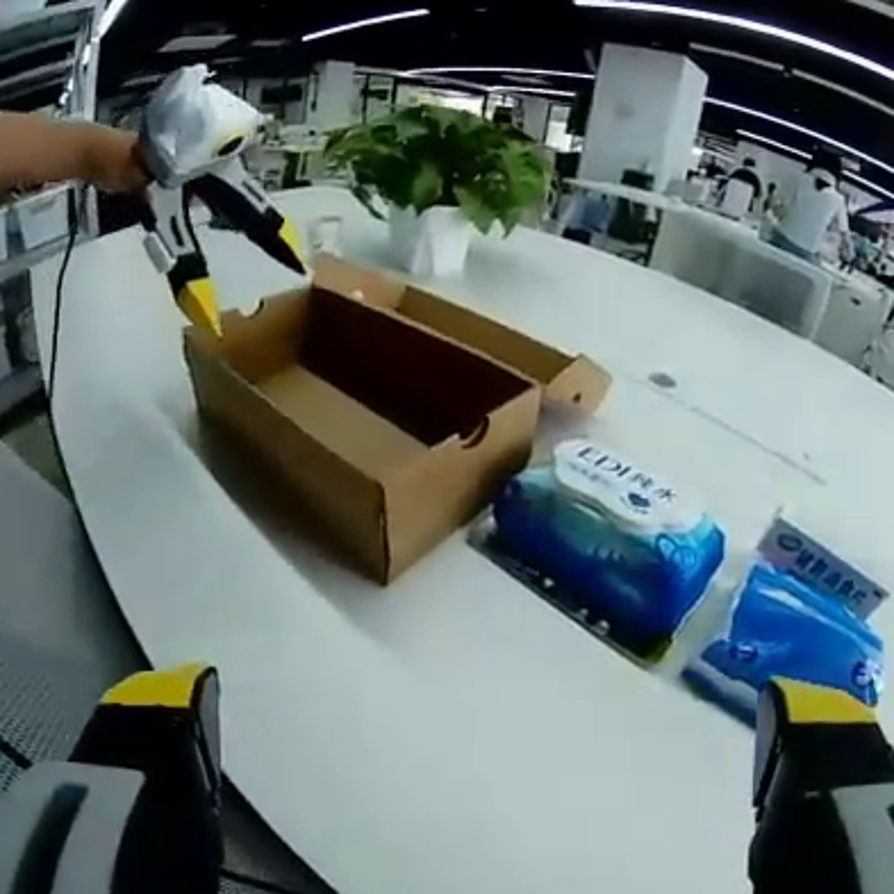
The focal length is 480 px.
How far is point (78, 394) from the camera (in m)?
0.406
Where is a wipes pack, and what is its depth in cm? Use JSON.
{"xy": [619, 542], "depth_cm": 27.8}
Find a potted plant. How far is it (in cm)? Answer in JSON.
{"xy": [453, 171], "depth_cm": 64.5}
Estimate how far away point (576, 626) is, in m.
0.291
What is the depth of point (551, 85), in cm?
481.0
